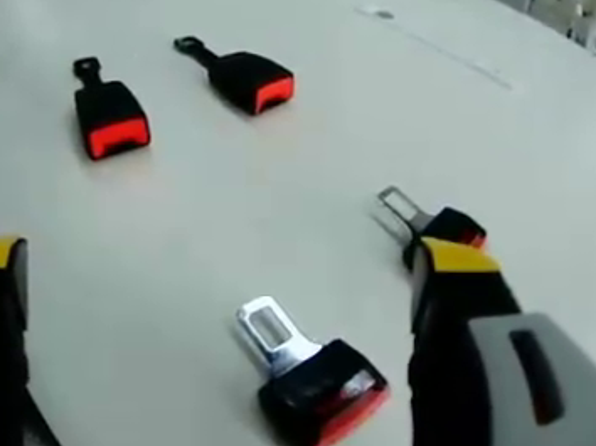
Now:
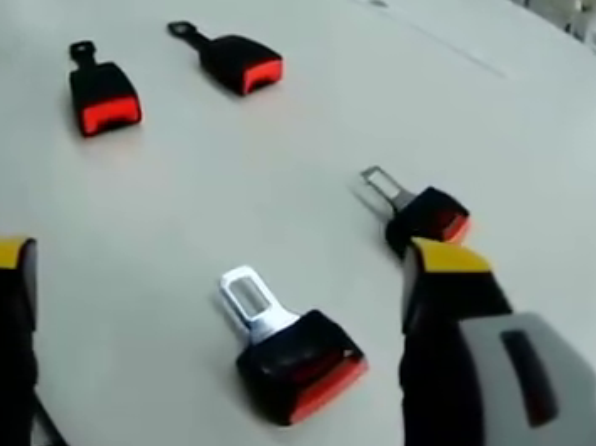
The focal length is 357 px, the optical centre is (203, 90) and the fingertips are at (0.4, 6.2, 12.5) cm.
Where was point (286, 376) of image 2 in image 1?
[310, 408]
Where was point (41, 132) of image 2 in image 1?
[46, 153]
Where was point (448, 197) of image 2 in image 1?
[465, 217]
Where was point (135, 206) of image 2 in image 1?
[147, 231]
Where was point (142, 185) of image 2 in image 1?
[153, 210]
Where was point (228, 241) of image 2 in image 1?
[241, 264]
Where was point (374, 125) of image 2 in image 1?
[386, 142]
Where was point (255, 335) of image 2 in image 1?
[276, 367]
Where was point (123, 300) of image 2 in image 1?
[137, 329]
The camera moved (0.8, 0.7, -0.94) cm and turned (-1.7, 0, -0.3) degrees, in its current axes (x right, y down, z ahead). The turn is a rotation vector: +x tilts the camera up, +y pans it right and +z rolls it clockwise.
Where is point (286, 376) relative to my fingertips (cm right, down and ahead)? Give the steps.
In image 1: (310, 408)
Lens distortion: too large to triangulate
Estimated depth ≈ 10.9 cm
Right of the camera ≈ 3.4 cm
Down from the camera ≈ 11.8 cm
Offset = (right, down, depth) - fingertips = (3.4, 11.8, 10.9) - (0.4, 6.2, 12.5) = (3.0, 5.6, -1.6) cm
Would closing now pinch that exact spot? no
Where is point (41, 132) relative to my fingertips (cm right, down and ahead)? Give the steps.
In image 1: (46, 153)
Lens distortion: too large to triangulate
Estimated depth ≈ 26.5 cm
Right of the camera ≈ -13.0 cm
Down from the camera ≈ 3.3 cm
Offset = (right, down, depth) - fingertips = (-13.0, 3.3, 26.5) - (0.4, 6.2, 12.5) = (-13.4, -2.9, 14.0) cm
Would closing now pinch that exact spot? no
